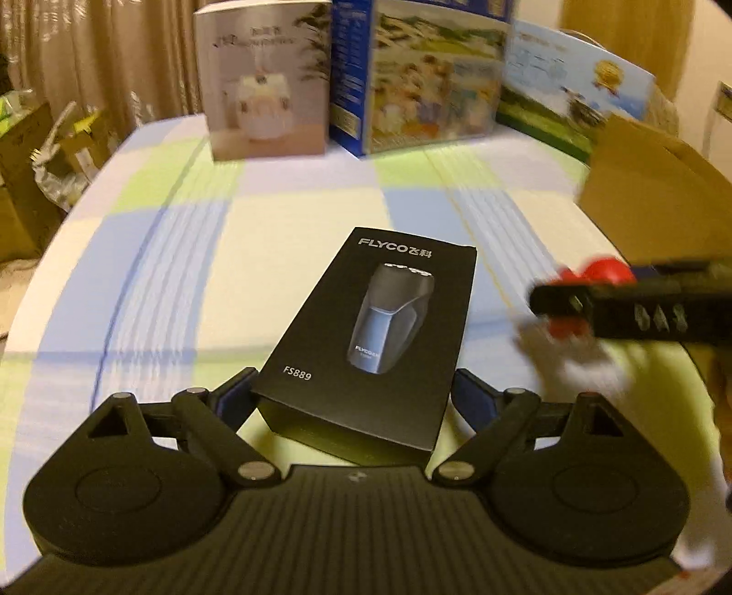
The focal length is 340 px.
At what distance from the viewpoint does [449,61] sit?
0.324 metres

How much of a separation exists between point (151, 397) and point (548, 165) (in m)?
0.538

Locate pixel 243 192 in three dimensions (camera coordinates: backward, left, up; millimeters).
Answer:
(-317, 113, 98)

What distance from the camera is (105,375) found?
17.7cm

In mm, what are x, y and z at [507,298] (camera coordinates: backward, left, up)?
(-243, -115, -6)

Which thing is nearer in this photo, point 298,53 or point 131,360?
point 131,360

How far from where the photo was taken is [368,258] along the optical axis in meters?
0.180

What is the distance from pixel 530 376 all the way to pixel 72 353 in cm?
32.2

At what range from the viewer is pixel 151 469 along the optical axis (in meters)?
0.053

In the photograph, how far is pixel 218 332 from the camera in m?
0.208

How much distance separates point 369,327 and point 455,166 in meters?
0.306

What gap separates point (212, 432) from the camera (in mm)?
74

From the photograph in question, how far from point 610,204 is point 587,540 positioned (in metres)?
0.383

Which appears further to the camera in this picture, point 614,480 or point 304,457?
point 304,457

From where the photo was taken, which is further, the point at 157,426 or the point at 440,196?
the point at 440,196

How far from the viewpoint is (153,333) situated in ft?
0.664

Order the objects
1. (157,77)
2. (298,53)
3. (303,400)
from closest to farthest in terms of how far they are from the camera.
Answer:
(303,400)
(298,53)
(157,77)

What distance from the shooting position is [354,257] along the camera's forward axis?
18.1 centimetres

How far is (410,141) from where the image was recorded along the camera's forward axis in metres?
0.388

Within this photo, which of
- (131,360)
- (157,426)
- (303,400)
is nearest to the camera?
(157,426)

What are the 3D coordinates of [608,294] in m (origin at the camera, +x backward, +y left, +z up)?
(-0.112, -0.103, -0.002)

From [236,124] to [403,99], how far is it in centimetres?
18.7

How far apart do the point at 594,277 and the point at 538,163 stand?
0.339 metres
